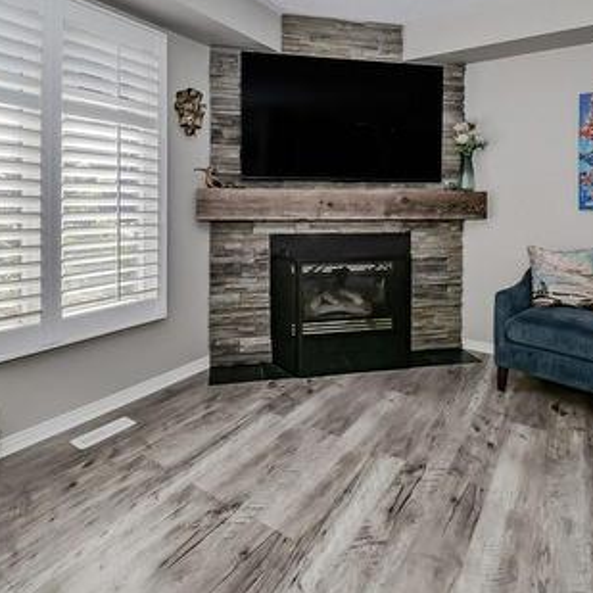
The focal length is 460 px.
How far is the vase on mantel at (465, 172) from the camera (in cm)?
358.0
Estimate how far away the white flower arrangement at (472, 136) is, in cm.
356.8
